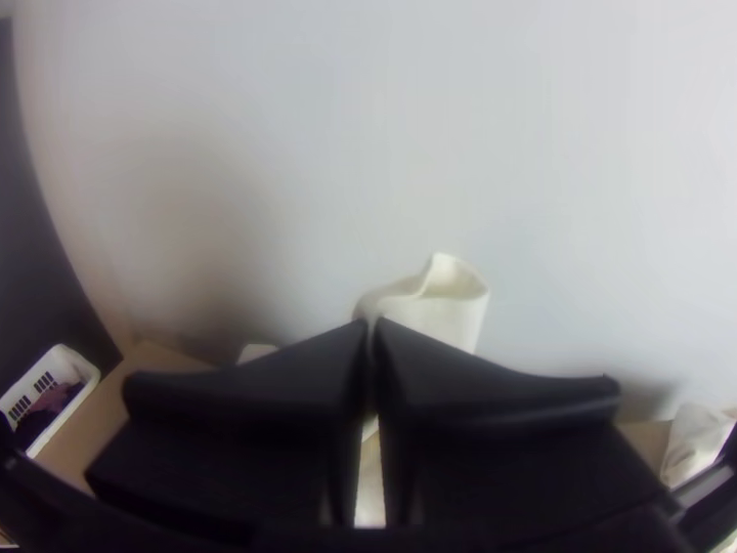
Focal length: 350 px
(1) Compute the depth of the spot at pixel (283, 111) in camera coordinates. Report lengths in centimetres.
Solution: 42.6 centimetres
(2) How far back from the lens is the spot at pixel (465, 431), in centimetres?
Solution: 3.9 centimetres
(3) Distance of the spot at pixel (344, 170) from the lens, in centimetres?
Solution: 44.6 centimetres
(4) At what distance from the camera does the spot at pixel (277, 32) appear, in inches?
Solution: 14.2 inches
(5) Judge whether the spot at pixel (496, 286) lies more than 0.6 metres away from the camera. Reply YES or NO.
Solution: NO
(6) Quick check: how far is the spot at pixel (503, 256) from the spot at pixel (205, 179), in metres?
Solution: 0.495 metres
